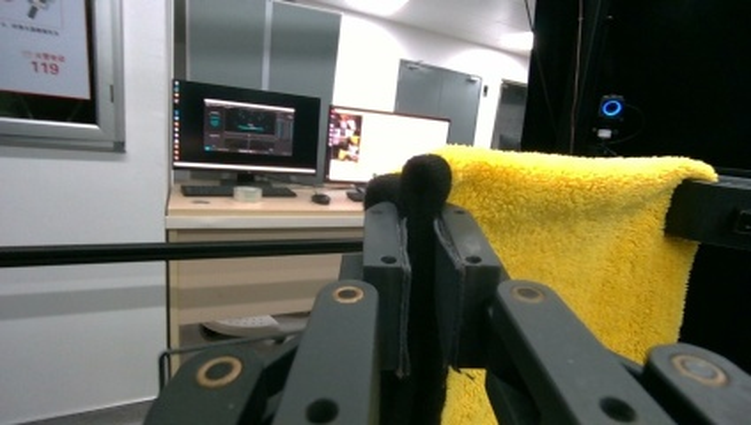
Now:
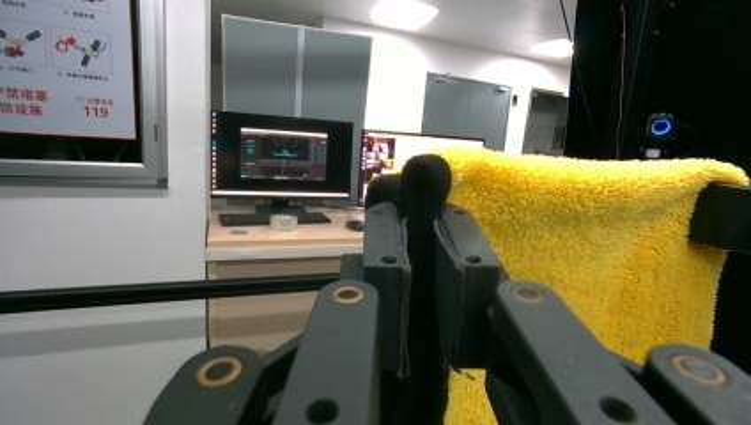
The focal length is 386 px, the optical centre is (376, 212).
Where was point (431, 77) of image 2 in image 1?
[404, 64]
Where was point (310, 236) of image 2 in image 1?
[275, 207]
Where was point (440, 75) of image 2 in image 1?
[412, 62]
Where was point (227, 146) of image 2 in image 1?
[190, 117]
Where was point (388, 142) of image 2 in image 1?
[355, 119]
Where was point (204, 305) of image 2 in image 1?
[164, 274]
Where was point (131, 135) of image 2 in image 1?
[85, 95]
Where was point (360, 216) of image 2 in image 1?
[327, 193]
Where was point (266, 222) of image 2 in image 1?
[230, 193]
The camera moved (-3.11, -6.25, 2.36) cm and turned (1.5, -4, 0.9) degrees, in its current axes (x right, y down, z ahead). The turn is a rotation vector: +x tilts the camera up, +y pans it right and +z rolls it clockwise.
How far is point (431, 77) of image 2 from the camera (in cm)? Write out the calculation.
In image 1: (404, 64)
Lens distortion: small
With the camera's turn undone = (404, 64) rotated by (-1.5, 4, -0.9) degrees = (429, 74)
Shift in y = 74 - 77 = -3 px, too small to triangulate
Depth ~ 497.5 cm
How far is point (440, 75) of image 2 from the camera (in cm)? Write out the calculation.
In image 1: (412, 62)
Lens distortion: small
With the camera's turn undone = (412, 62) rotated by (-1.5, 4, -0.9) degrees = (437, 72)
Shift in x = 437 - 440 = -3 px, too small to triangulate
Depth ~ 502.2 cm
